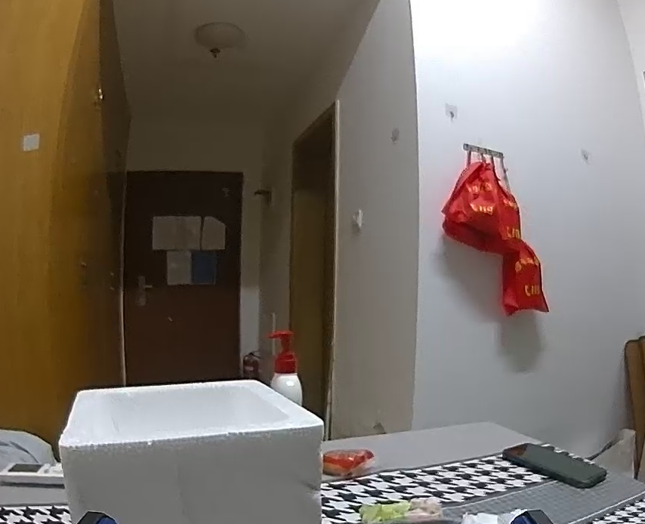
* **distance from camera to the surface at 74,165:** 1.69 m
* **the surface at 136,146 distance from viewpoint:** 3.89 m
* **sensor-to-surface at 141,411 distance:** 0.39 m
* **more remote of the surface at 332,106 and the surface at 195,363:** The surface at 195,363
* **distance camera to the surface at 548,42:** 2.00 m
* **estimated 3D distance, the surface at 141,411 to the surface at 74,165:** 1.65 m
